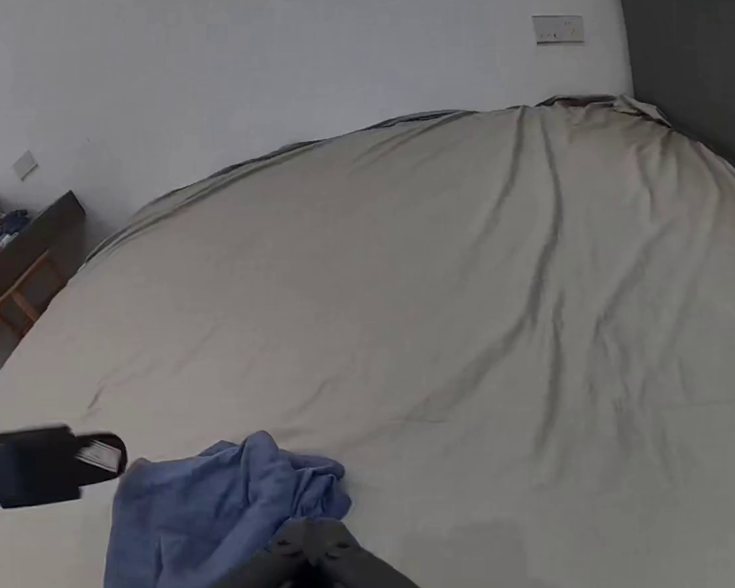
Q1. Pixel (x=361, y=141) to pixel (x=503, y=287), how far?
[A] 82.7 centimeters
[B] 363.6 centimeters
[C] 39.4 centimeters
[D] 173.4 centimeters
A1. [A] 82.7 centimeters

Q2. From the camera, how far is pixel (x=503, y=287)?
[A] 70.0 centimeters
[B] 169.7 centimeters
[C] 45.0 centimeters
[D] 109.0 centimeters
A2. [C] 45.0 centimeters

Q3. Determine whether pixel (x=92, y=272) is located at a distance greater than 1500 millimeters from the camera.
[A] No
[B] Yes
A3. [A] No

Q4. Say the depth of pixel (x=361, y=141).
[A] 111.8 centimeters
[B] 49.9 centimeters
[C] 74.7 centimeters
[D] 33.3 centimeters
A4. [A] 111.8 centimeters

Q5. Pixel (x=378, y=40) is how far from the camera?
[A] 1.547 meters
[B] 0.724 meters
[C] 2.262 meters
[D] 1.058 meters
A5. [D] 1.058 meters

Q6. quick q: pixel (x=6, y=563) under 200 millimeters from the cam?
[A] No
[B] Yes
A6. [A] No

